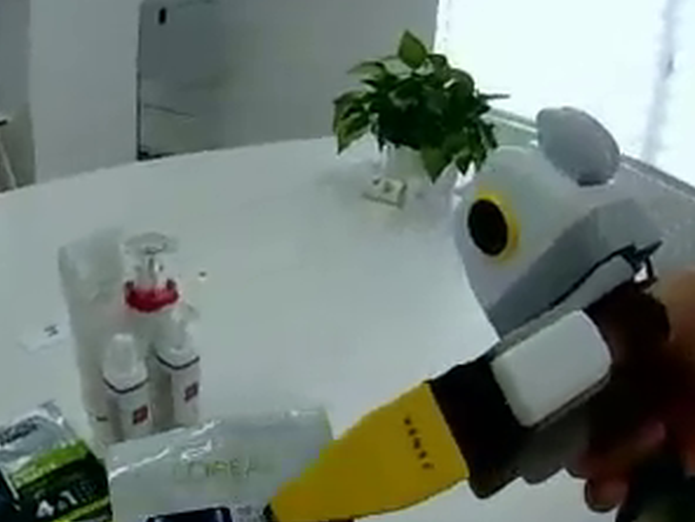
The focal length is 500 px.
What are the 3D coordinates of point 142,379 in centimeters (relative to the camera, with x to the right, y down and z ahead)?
(-14.2, 8.2, 31.7)

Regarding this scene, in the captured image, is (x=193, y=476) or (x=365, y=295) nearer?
(x=193, y=476)

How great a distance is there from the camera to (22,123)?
2.21 m

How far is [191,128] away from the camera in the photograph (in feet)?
10.87

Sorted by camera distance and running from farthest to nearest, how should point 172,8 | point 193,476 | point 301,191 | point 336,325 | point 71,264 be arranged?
point 172,8 > point 301,191 > point 336,325 > point 71,264 > point 193,476

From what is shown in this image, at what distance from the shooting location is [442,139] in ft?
3.28

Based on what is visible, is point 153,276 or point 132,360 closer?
point 132,360

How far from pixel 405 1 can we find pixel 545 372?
2650 mm

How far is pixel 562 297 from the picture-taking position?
172 mm

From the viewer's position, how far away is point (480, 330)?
2.122 ft

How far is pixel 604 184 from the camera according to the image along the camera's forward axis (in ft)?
0.56

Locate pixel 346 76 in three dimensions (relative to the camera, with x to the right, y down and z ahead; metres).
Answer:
(0.032, -1.026, 2.653)

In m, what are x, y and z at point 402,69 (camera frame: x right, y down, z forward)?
(0.154, -0.470, 1.166)

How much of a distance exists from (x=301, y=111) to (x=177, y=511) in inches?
114.87

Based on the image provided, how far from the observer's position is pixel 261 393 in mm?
453

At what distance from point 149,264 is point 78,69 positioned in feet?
8.29

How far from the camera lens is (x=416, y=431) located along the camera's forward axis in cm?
11.4

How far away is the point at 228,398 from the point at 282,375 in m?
0.07

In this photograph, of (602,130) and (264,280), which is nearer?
(602,130)

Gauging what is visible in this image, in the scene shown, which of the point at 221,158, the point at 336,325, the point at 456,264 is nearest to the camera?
the point at 336,325

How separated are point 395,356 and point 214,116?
3.00 metres

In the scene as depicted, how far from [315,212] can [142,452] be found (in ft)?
2.79

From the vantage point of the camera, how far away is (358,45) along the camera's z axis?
8.406ft
